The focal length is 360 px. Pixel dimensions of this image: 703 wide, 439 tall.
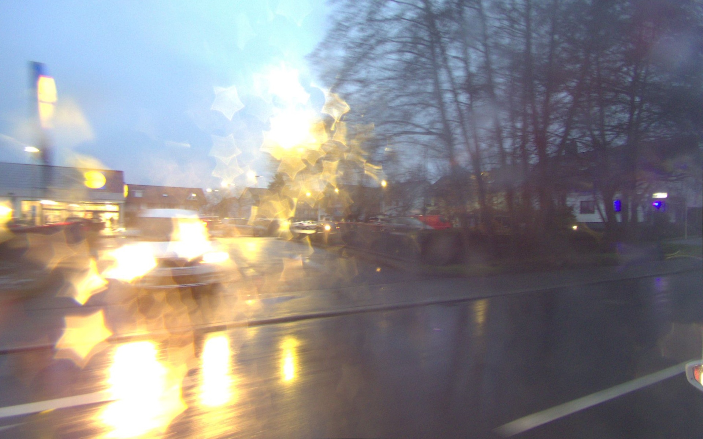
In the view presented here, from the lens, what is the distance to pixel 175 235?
7034 millimetres

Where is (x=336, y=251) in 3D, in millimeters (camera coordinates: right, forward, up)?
(-707, 14106, -1119)

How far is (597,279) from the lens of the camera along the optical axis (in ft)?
32.5

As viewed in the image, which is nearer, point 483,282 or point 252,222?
point 483,282

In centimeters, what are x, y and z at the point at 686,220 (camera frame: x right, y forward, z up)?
(3727, 4047, 14)

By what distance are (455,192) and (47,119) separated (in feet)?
47.9

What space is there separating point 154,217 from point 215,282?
2363mm

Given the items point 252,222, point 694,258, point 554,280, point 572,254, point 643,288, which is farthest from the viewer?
point 252,222

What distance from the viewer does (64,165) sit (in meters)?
11.7

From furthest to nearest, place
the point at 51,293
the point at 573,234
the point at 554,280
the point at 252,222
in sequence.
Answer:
the point at 252,222 > the point at 573,234 > the point at 554,280 > the point at 51,293

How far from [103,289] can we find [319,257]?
664 cm

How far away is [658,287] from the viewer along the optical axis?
8.31 metres

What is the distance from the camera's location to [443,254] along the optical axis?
17726 mm

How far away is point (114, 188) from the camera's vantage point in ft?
129

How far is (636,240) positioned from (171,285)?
989 inches

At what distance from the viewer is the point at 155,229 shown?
693cm

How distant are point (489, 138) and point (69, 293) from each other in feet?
31.9

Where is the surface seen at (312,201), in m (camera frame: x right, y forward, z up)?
(-2.33, 20.34, 1.15)

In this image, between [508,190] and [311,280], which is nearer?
[311,280]

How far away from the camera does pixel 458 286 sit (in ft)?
27.7

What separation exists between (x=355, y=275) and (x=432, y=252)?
29.4 ft

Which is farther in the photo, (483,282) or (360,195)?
(360,195)

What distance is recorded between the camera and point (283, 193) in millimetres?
19842
